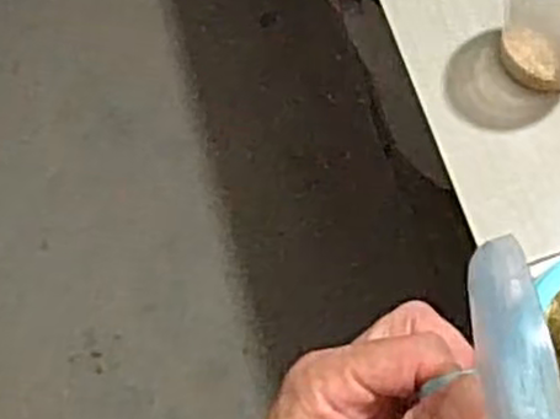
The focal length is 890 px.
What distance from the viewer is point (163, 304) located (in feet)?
4.444

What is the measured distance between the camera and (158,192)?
4.598ft

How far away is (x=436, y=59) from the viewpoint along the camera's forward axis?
0.526 metres

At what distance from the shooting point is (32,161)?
1.531 metres

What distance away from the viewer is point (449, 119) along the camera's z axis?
0.509 metres

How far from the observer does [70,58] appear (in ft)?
5.141

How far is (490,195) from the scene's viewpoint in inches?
19.13

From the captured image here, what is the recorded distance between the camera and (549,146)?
0.490 m
